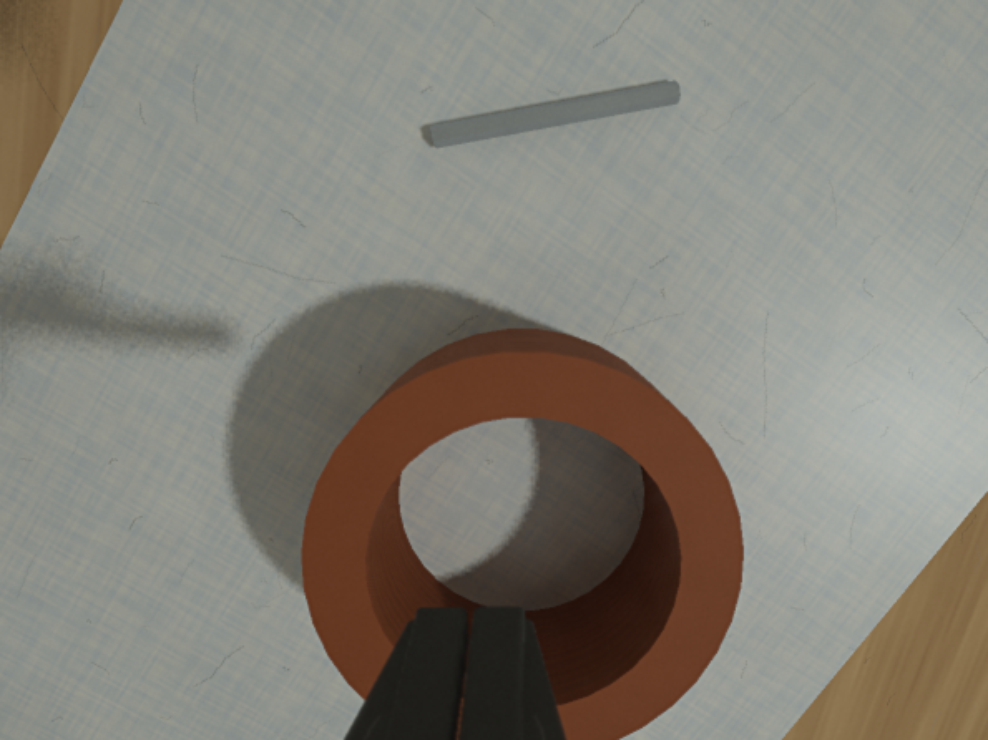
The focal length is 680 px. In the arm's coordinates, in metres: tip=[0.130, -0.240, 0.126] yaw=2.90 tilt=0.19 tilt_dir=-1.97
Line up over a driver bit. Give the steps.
Driver bit: at (555, 113)
Where the gripper would land: (494, 430)
Error right in the image ≈ 0.018 m
Error up in the image ≈ 0.089 m
Image right, in the arm's axes = (cos(yaw), sin(yaw)) = (cos(2.90), sin(2.90)) = (-0.971, 0.239)
Image up, in the arm's axes = (-sin(yaw), cos(yaw)) = (-0.239, -0.971)
Move = error right × image right + error up × image up = 0.018 × (-0.971, 0.239) + 0.089 × (-0.239, -0.971) = (-0.039, -0.082) m
Goal = tip + move = (0.130, -0.240) + (-0.039, -0.082) = (0.091, -0.322) m
Distance to move = √((-0.039)² + (-0.082)²) = 0.091 m
Already lined up (within 0.02 m)? 0.091 ≥ 0.02, so no
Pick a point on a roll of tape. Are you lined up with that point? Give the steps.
Roll of tape: at (586, 637)
Where the gripper would land: (494, 430)
Error right in the image ≈ 0.026 m
Error up in the image ≈ -0.055 m
Image right, in the arm's axes = (cos(yaw), sin(yaw)) = (cos(2.90), sin(2.90)) = (-0.971, 0.239)
Image up, in the arm's axes = (-sin(yaw), cos(yaw)) = (-0.239, -0.971)
Move = error right × image right + error up × image up = 0.026 × (-0.971, 0.239) + (-0.055) × (-0.239, -0.971) = (-0.012, 0.060) m
Goal = tip + move = (0.130, -0.240) + (-0.012, 0.060) = (0.118, -0.180) m
Distance to move = √((-0.012)² + 0.060²) = 0.061 m
Lined up (within 0.02 m)? 0.061 ≥ 0.02, so no
